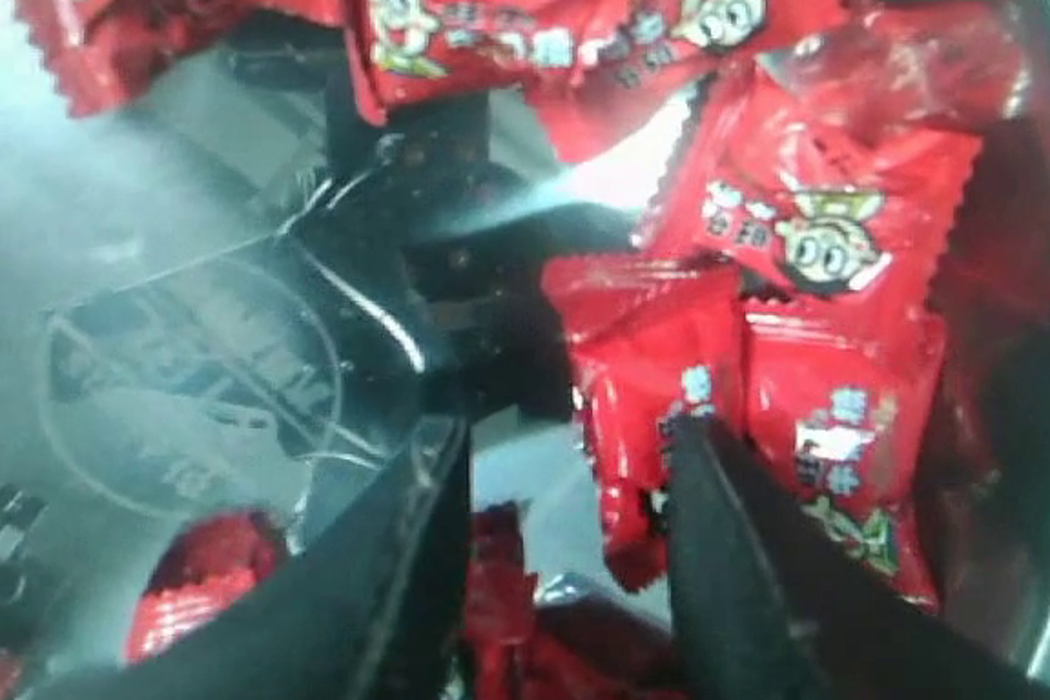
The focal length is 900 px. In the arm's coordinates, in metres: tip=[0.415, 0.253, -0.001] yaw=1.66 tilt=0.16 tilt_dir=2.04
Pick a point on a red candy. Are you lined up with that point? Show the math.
Red candy: pixel (653, 329)
Where the gripper would land: (577, 482)
Offset right in the image: about 0.008 m
Offset up in the image: about 0.023 m
Image right, in the arm's axes = (cos(yaw), sin(yaw)) = (cos(1.66), sin(1.66)) = (-0.089, 0.996)
Image up, in the arm's axes = (-sin(yaw), cos(yaw)) = (-0.996, -0.089)
Move = offset right * image right + offset up * image up = 0.008 * (-0.089, 0.996) + 0.023 * (-0.996, -0.089) = (-0.024, 0.006) m
Target = tip + move = (0.415, 0.253) + (-0.024, 0.006) = (0.391, 0.259) m
Distance to move = sqrt((-0.024)^2 + 0.006^2) = 0.025 m
Lined up (within 0.02 m)? 0.025 >= 0.02, so no
